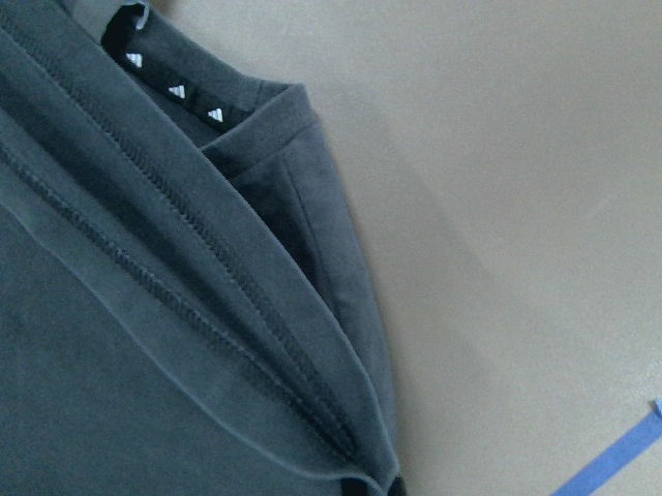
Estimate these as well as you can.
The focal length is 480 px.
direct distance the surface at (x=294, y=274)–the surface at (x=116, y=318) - 0.074 m
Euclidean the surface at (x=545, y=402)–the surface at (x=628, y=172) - 0.095 m
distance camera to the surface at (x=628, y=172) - 0.181 m
